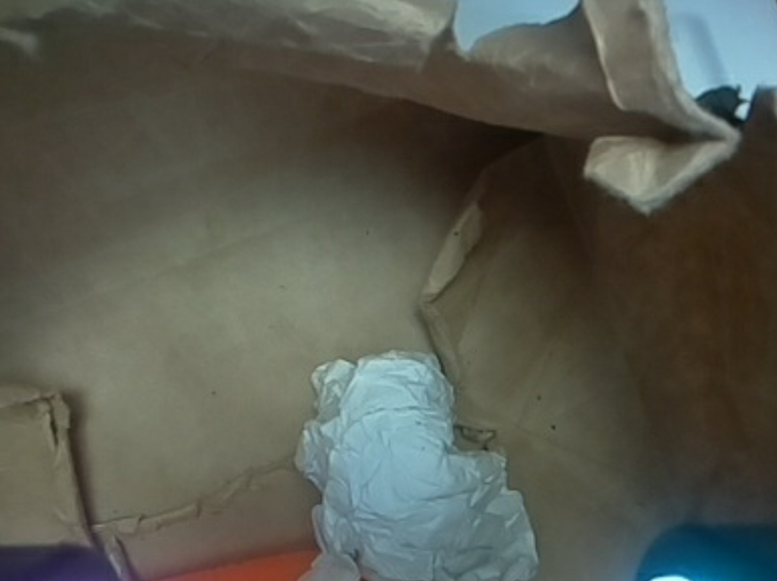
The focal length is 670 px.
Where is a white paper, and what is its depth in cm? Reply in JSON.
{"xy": [417, 509], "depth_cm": 13.7}
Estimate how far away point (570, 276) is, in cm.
18.5
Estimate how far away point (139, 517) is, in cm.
17.4
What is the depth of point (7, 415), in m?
0.16
